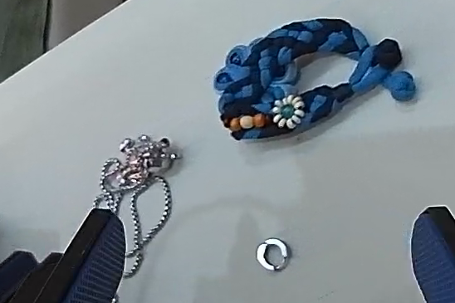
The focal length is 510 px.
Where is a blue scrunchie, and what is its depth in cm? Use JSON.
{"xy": [259, 104], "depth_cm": 21.8}
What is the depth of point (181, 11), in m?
0.28
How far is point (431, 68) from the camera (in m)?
0.20
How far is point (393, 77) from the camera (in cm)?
19.6
